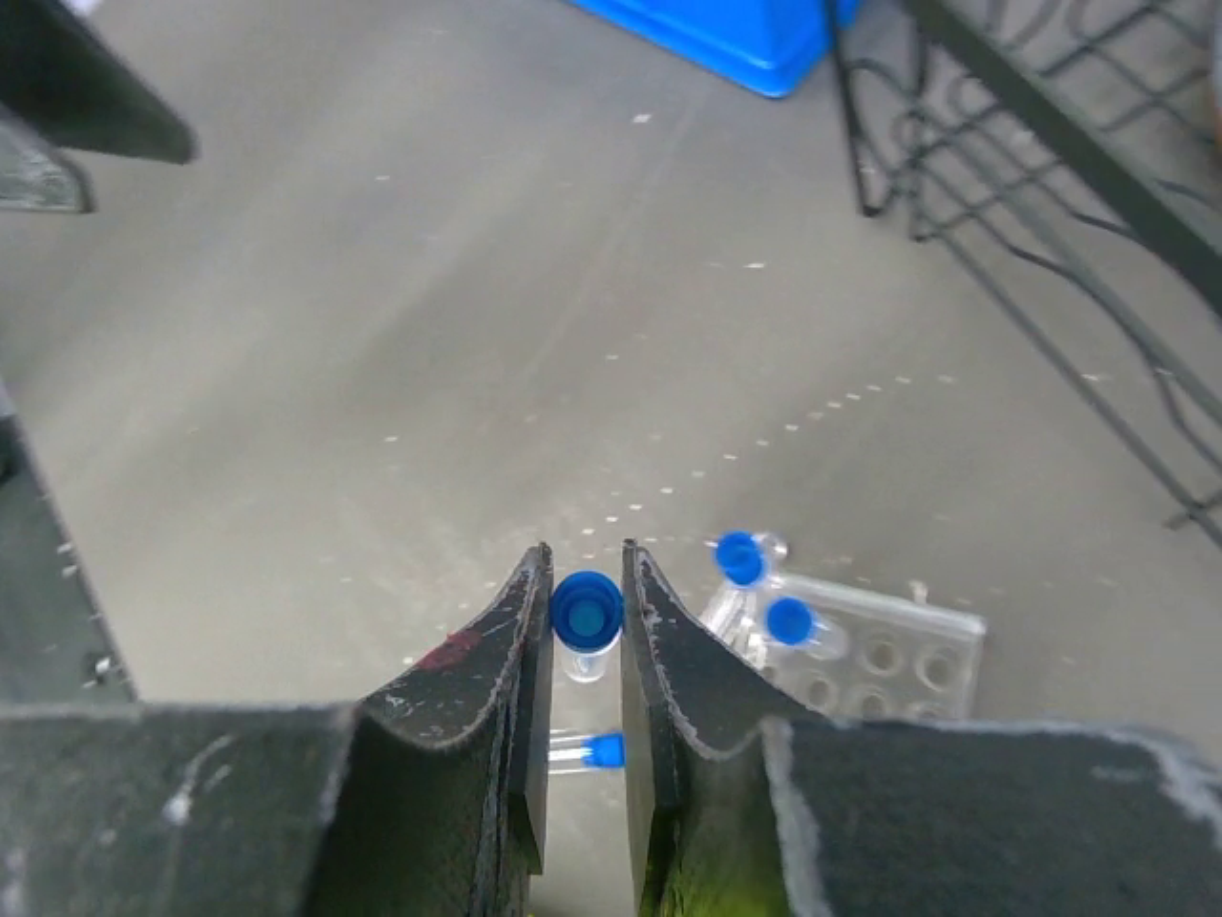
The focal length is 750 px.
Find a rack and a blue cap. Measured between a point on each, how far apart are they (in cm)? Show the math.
Rack: pixel (1037, 132), depth ≈ 16.3 cm
Blue cap: pixel (587, 602), depth ≈ 13.8 cm
Offset in the image plane ≈ 13.9 cm
Depth offset = 16.3 − 13.8 = 2.5 cm
Distance = √(offset in the image plane² + depth offset²) = √(13.9² + 2.5²) = 14.1 cm
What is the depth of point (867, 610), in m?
0.252
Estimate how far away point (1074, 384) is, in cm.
28.0
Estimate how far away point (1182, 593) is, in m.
0.250
